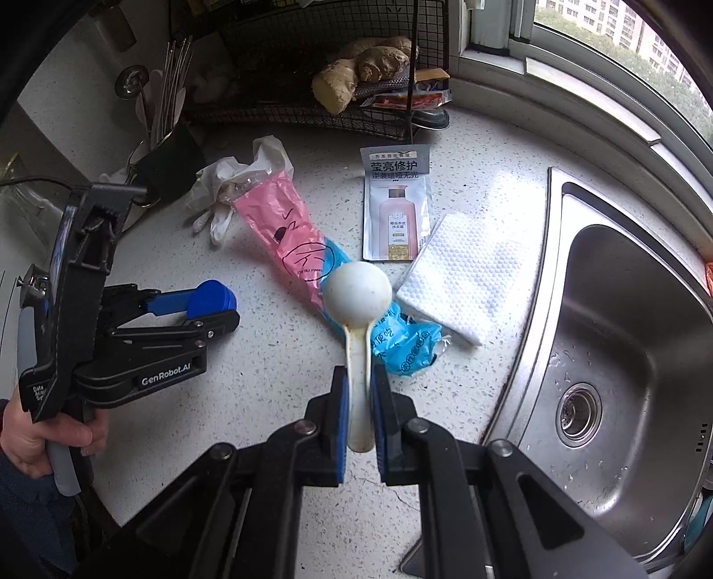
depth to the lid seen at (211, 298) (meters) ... 0.189
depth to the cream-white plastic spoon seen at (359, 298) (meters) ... 0.122
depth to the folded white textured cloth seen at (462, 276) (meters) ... 0.183
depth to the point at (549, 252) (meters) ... 0.184
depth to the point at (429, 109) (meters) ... 0.186
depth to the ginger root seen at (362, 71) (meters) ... 0.184
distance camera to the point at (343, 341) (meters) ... 0.191
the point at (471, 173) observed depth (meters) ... 0.222
